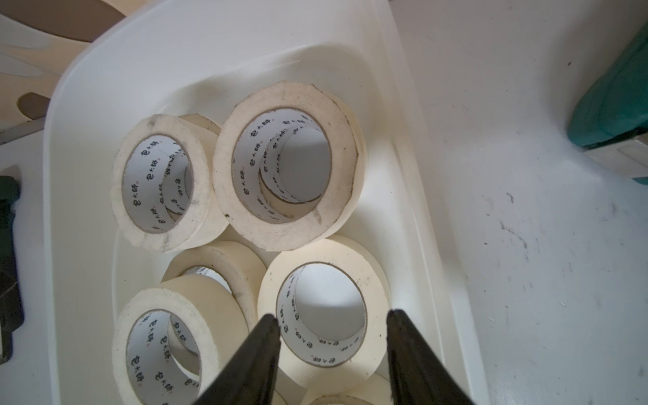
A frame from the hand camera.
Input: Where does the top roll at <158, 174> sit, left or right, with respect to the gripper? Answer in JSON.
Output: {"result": "left"}
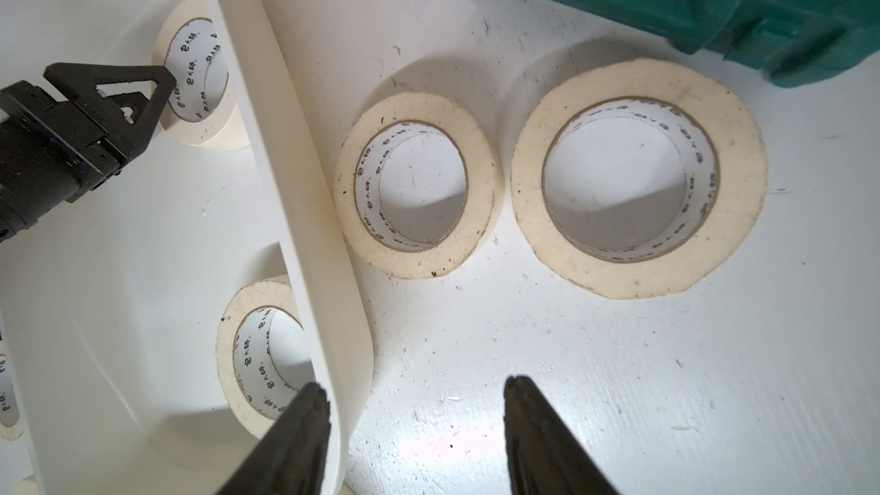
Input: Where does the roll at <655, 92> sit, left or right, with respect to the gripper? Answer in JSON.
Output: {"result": "right"}
